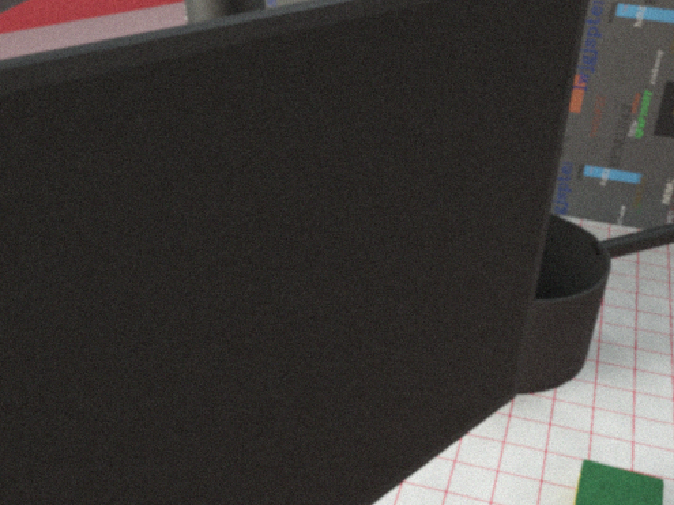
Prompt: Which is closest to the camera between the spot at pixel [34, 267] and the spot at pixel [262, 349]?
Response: The spot at pixel [34, 267].

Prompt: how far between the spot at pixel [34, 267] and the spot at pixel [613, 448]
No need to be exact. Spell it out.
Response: Twenty-four inches.

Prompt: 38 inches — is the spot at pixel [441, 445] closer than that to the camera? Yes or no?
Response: Yes.

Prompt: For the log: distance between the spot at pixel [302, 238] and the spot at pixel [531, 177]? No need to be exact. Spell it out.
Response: Eight inches.

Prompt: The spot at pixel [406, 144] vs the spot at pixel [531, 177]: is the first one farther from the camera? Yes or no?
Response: No.

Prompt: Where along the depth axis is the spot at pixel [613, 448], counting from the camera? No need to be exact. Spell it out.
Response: Thirty inches.

